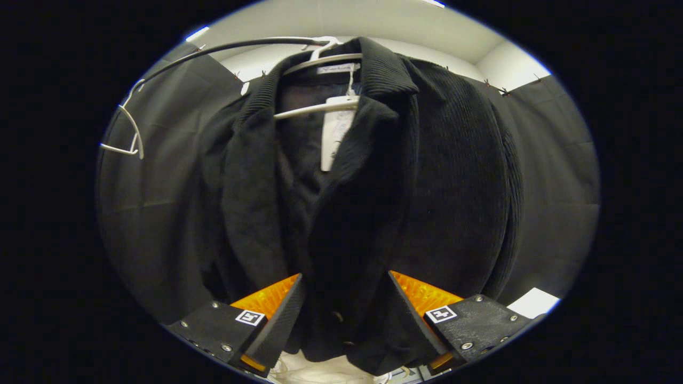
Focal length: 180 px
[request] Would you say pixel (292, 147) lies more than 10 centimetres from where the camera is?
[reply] yep
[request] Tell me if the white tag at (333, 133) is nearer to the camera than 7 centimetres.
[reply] nope
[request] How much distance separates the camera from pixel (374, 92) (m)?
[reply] roughly 0.090 metres
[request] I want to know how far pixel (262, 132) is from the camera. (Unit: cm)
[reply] roughly 12.4 centimetres
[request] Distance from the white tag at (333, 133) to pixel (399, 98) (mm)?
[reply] roughly 77 millimetres
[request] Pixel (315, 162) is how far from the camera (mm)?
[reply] roughly 160 millimetres
